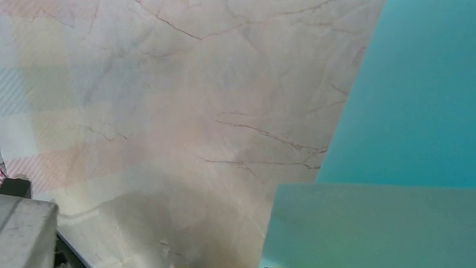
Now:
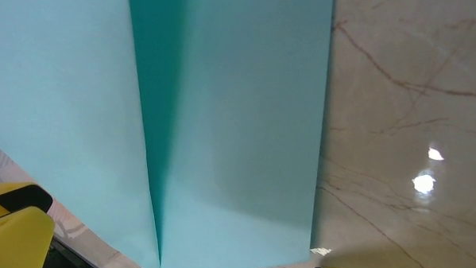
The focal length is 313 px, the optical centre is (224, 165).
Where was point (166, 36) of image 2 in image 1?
out of view
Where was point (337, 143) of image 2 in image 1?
moved
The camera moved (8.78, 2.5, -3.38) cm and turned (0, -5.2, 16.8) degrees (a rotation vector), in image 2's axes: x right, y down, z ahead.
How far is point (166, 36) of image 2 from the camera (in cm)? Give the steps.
Match in image 1: out of view, so can't triangulate
Estimated depth ≈ 7.9 cm
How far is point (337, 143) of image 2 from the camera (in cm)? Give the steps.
Match in image 1: it moved, so can't triangulate
Estimated depth ≈ 6.8 cm
